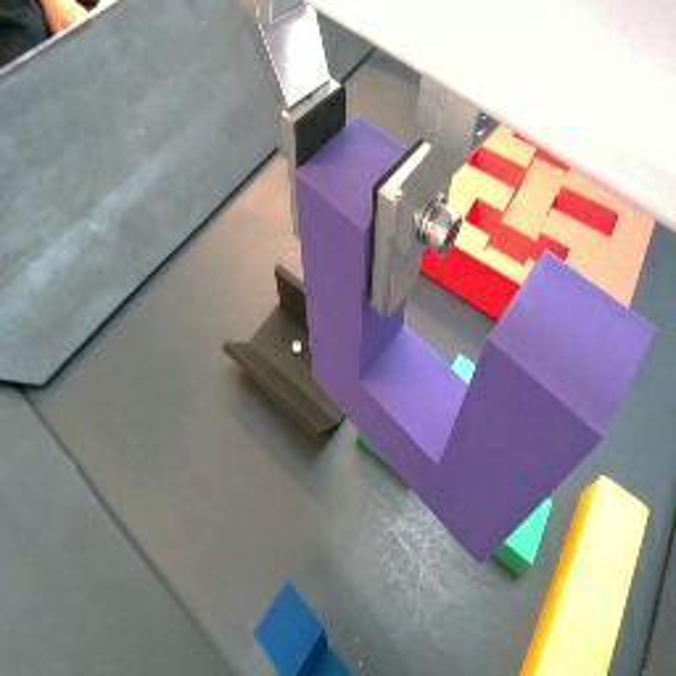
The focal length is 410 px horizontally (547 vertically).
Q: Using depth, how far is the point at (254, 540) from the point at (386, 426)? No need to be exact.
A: Best guess: 23 cm.
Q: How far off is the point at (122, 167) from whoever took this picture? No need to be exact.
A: About 48 cm from the camera.
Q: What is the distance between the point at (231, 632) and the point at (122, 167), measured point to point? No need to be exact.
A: It comes to 39 cm.
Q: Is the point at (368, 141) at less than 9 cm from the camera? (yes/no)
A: No.
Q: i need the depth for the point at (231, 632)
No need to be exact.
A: It's about 33 cm away.
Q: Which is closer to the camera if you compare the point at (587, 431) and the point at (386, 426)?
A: The point at (587, 431) sits closer.
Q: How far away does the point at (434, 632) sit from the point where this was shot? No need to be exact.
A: Approximately 32 cm.
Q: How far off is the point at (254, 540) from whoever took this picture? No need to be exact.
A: Roughly 36 cm from the viewpoint.
